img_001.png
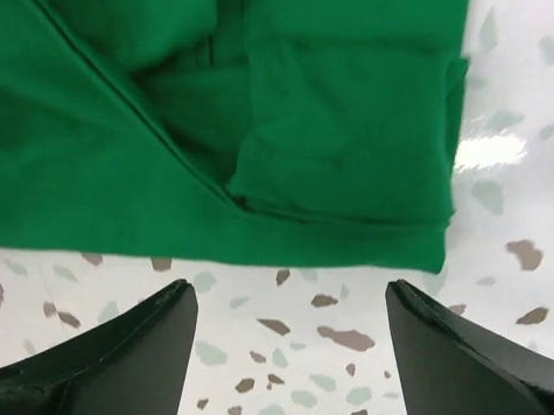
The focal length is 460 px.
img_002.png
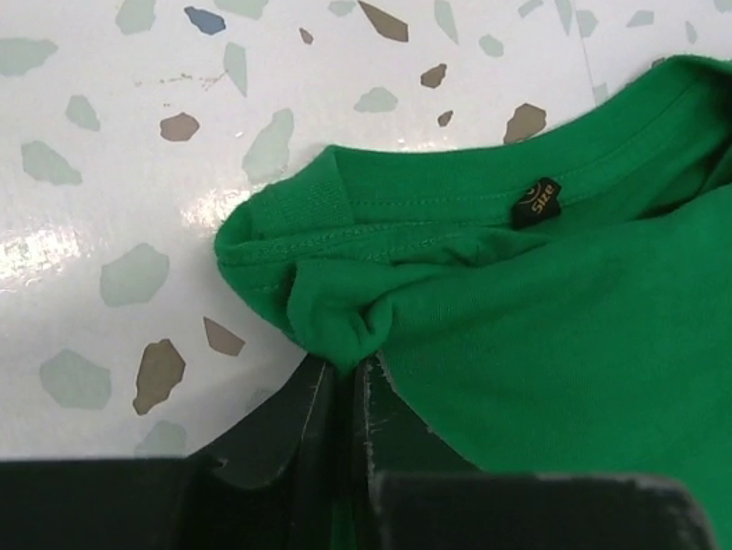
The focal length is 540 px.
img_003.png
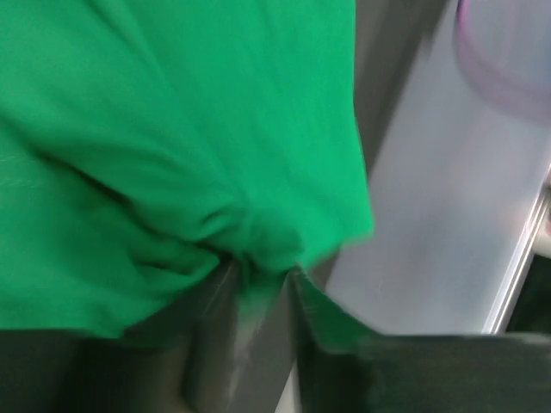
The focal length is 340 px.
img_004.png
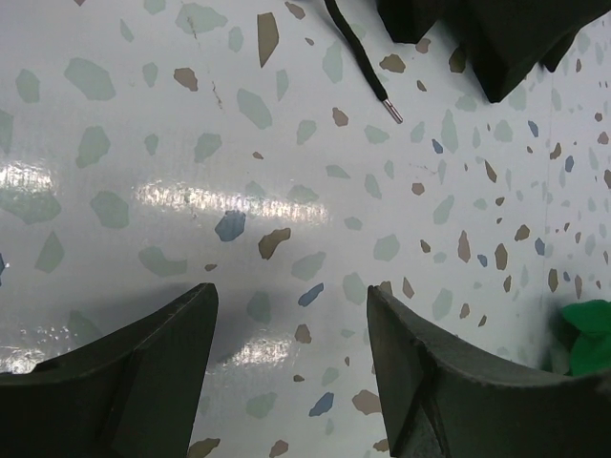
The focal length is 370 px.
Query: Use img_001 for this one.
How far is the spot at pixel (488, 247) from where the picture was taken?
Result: 21.2 centimetres
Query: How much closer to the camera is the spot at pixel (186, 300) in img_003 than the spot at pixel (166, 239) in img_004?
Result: 6.1 centimetres
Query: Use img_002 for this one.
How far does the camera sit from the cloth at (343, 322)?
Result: 14.1 centimetres
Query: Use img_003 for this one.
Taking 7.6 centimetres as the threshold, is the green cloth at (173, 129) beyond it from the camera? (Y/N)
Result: Y
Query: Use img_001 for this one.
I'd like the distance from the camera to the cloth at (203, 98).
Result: 19.8 centimetres
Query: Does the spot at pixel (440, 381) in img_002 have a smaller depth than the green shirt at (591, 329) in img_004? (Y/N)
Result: Y
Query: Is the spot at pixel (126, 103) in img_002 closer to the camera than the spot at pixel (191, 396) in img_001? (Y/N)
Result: Y
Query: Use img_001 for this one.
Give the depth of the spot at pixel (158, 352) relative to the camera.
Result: 10.7 centimetres
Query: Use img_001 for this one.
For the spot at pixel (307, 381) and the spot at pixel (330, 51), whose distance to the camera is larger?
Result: the spot at pixel (307, 381)
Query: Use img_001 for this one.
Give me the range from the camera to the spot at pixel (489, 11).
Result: 17.8 centimetres
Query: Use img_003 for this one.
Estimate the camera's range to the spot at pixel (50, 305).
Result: 12.1 centimetres
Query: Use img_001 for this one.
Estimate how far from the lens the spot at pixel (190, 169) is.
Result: 17.6 centimetres
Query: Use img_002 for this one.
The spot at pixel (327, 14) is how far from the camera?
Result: 16.2 centimetres
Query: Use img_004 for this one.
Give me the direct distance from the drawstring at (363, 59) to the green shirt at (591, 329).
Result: 25.0 centimetres
